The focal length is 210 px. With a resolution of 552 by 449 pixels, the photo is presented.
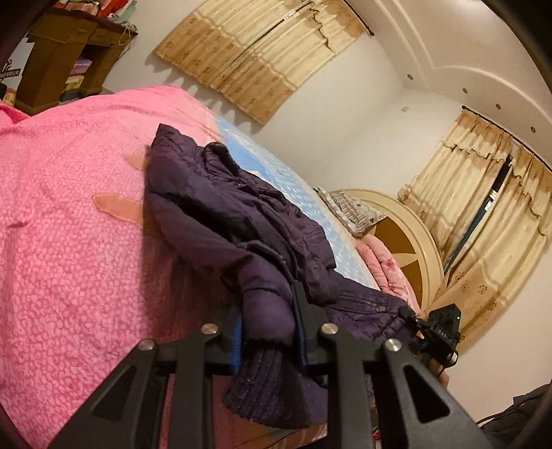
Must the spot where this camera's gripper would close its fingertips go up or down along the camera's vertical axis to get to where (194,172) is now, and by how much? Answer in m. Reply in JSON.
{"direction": "up", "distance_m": 0.118}

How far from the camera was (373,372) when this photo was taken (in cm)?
6.4

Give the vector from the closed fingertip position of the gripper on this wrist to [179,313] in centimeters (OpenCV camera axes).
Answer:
(-8.2, 3.7, 4.4)

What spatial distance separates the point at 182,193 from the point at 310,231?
330 millimetres

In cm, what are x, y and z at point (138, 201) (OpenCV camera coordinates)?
(-15.3, -4.1, 21.4)

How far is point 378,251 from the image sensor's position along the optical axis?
1125 millimetres

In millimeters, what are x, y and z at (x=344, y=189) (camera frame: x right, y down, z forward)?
(795, -479, 2059)

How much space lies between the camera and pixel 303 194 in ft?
3.520

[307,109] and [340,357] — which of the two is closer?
[340,357]

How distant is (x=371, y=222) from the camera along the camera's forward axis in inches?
62.85

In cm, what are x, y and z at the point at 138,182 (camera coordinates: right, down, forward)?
(-16.9, -6.9, 23.1)

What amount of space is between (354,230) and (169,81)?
6.900ft

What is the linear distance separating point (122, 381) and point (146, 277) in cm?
14.1

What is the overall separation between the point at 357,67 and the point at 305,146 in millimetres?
1213

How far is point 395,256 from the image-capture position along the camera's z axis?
1.414 meters

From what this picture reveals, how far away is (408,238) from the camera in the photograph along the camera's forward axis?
4.550ft

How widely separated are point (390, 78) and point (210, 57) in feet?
7.068

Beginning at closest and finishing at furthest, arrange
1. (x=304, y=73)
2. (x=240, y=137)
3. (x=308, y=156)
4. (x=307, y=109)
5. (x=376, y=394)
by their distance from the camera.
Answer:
(x=376, y=394) < (x=240, y=137) < (x=304, y=73) < (x=307, y=109) < (x=308, y=156)

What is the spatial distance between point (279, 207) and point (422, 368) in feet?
1.345

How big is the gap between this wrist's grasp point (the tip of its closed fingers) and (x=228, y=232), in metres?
0.125

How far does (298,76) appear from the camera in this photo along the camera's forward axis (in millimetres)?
1679

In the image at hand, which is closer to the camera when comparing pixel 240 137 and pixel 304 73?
pixel 240 137

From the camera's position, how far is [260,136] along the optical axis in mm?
2096

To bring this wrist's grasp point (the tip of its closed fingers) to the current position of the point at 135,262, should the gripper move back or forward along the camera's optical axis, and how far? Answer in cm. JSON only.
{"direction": "forward", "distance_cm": 4.0}

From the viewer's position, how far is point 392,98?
1.982 metres

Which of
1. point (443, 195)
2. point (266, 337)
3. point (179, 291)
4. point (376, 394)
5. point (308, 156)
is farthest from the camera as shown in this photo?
point (308, 156)

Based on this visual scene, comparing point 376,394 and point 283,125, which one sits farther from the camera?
point 283,125
